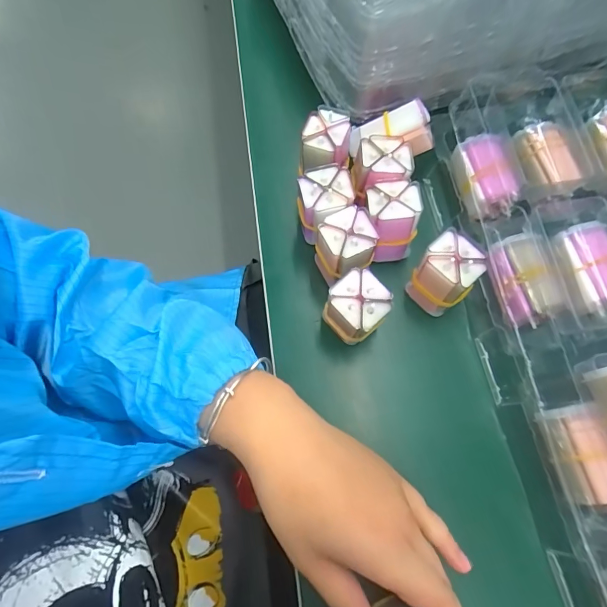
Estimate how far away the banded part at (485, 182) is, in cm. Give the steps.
Edge pixels: (485, 133), (485, 218)
True span ≈ 6.5 cm
Span in pixels = 218 - 133 = 85 px
Focal length ≈ 400 px
Depth = focal length · true span / span in pixels = 400 · 6.5 / 85 = 30.6 cm
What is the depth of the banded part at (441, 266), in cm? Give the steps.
Edge pixels: (470, 240), (418, 306)
True span ≈ 5.8 cm
Span in pixels = √((470 - 418)² + (306 - 240)²) = 84 px
Depth = focal length · true span / span in pixels = 400 · 5.8 / 84 = 27.6 cm
